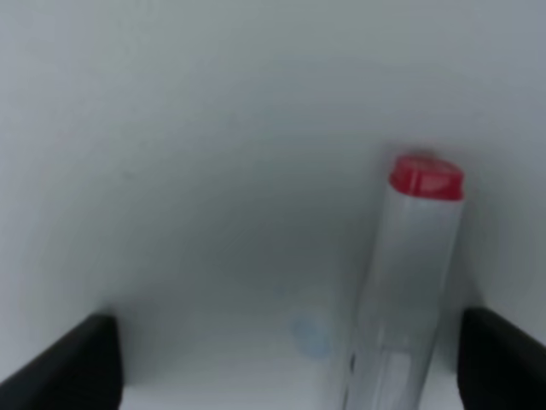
The spot at x=78, y=236 appears at a camera distance of 4.8 inches.
From the viewpoint of this photo, the spot at x=376, y=395 is 4.9 inches away.
Taking depth into account, the spot at x=360, y=313 and the spot at x=78, y=236 are 2.8 inches apart.
The scene depth at the spot at x=209, y=149 is 4.6 inches.
